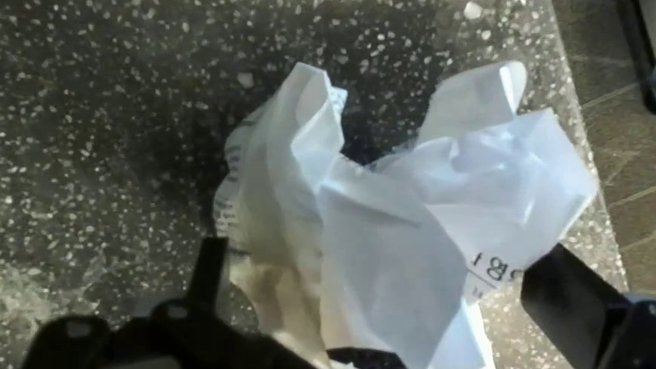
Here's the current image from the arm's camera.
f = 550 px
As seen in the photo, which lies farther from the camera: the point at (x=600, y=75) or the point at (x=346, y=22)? the point at (x=600, y=75)
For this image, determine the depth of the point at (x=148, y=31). 16.3 cm
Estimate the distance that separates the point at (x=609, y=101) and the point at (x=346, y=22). 109.9 cm
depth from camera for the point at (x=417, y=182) 14.1 cm
